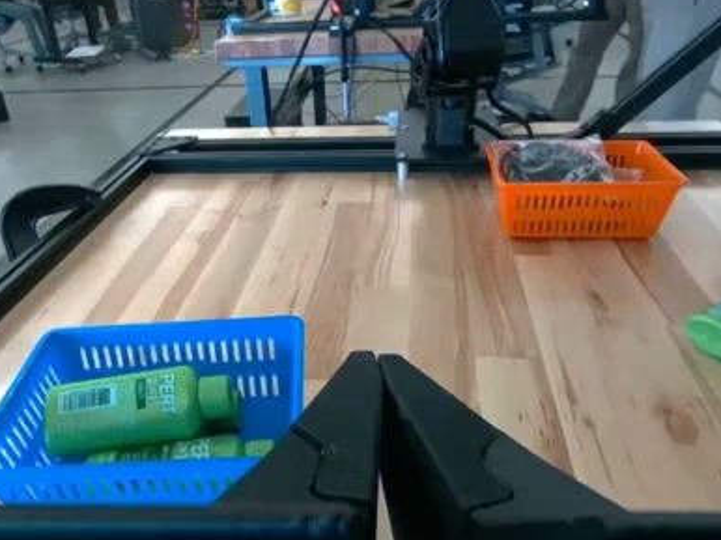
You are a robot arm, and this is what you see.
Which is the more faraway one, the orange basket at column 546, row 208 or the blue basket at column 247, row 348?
The orange basket.

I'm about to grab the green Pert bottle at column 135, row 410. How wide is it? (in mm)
Approximately 37 millimetres.

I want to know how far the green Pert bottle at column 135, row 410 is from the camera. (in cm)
Approximately 32 centimetres.

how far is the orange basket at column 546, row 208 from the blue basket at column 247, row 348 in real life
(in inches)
Approximately 12 inches.

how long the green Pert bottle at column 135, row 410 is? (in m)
Approximately 0.10 metres.

